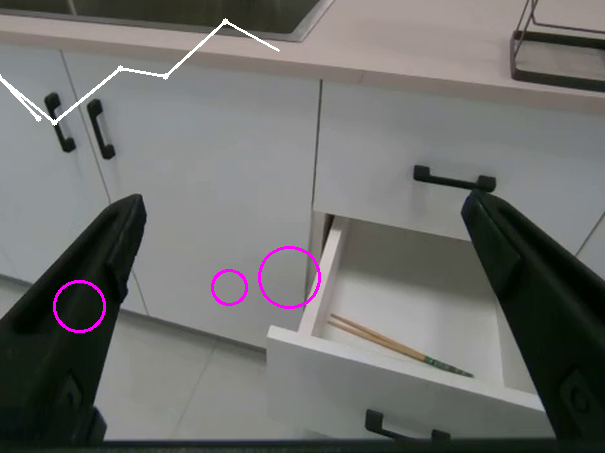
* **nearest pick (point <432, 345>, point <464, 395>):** Point <464, 395>.
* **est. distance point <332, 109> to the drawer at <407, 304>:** 38.2cm.
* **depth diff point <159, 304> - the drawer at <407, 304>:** 18.7cm.
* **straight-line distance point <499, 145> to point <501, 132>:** 1.7cm.
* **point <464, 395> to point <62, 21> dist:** 75.5cm.
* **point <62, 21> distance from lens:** 62.6cm.
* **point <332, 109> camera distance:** 54.6cm.
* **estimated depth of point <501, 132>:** 51.6cm.
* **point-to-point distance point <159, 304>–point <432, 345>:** 59.0cm.
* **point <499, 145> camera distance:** 52.7cm.
